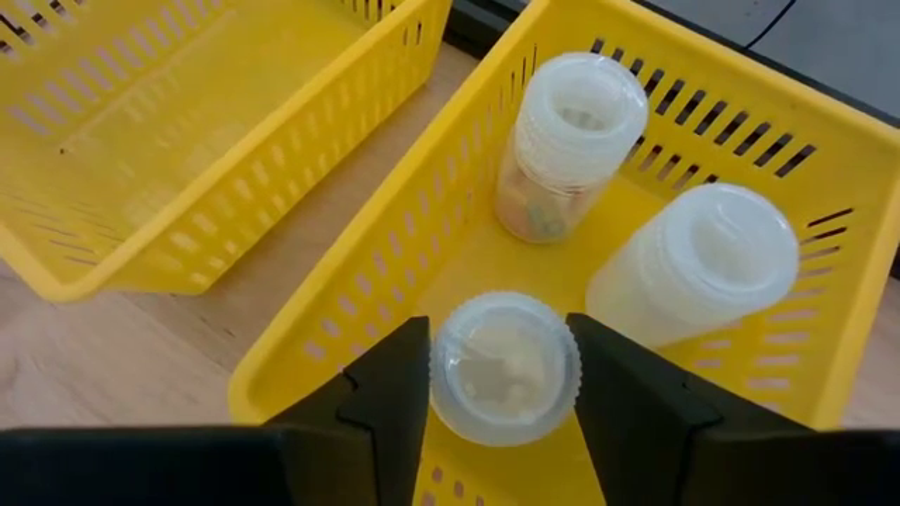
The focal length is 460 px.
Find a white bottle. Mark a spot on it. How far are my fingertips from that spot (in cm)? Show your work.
Where the fingertips would meet: pixel (496, 335), depth ≈ 10.9 cm
White bottle: pixel (505, 368), depth ≈ 8.2 cm
Ahead = object depth - fingertip depth = 8.2 - 10.9 = -2.7 cm
Right of the fingertips ≈ -0.1 cm
Down from the fingertips ≈ 0.2 cm
Distance = √(ahead² + right² + down²) = √((-2.7)² + (-0.1)² + 0.2²) = 2.7 cm
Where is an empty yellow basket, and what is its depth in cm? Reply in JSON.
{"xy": [170, 128], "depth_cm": 17.4}
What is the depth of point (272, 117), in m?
0.12
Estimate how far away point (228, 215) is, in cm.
12.7
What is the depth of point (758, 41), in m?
1.36
